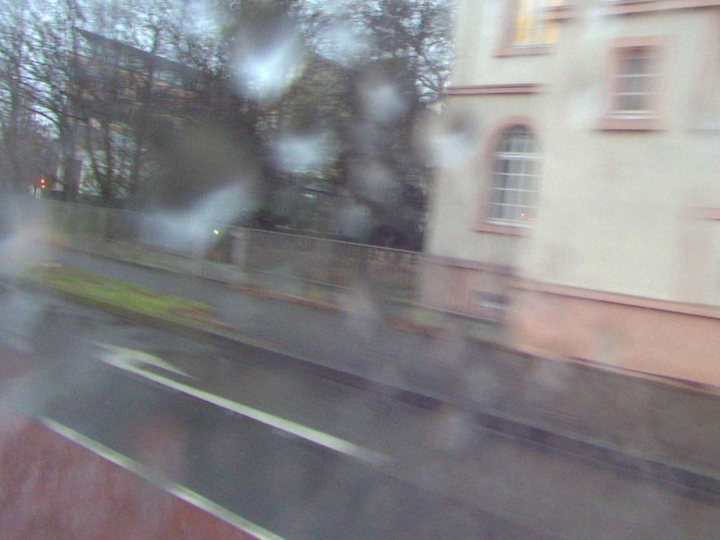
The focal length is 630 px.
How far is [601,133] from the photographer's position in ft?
26.8

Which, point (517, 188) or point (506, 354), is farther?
point (517, 188)

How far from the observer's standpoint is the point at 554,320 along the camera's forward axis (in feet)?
28.0

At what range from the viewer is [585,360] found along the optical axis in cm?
818

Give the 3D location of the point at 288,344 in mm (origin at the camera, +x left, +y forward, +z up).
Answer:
(890, 8416, -919)

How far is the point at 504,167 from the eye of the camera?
46.5 feet

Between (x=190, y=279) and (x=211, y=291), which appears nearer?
(x=211, y=291)

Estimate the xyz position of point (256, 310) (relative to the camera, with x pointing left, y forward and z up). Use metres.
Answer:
(1.69, 11.03, -0.64)

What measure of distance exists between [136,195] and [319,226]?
1440 cm

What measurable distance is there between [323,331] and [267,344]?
1.48 metres

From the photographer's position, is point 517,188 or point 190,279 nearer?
point 517,188

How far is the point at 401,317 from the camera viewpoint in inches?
412

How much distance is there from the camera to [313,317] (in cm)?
1089

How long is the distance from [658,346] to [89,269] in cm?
1246

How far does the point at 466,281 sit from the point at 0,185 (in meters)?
22.5

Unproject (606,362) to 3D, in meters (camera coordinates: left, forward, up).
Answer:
(-3.26, 8.05, -1.18)

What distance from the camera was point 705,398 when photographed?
7.05m

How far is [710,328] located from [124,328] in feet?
25.6

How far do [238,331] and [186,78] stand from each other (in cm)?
819

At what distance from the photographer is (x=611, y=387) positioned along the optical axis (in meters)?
7.53

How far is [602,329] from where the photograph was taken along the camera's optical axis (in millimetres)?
8102

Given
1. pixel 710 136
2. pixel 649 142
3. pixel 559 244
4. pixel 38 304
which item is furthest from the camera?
pixel 38 304

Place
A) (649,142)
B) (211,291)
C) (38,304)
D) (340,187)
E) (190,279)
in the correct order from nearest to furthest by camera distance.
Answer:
1. (649,142)
2. (38,304)
3. (211,291)
4. (190,279)
5. (340,187)
